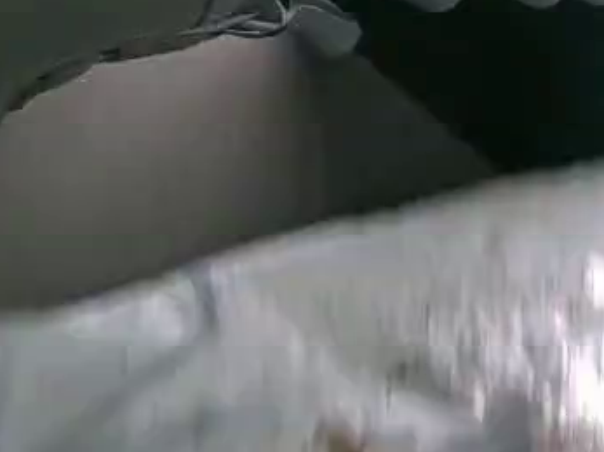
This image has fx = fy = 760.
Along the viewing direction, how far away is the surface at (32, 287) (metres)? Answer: about 0.20 metres
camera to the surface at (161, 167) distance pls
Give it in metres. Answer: about 0.23 metres
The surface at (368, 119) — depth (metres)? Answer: about 0.29 metres
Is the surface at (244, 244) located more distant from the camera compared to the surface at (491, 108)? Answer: no
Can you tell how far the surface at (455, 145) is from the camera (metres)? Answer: about 0.30 metres
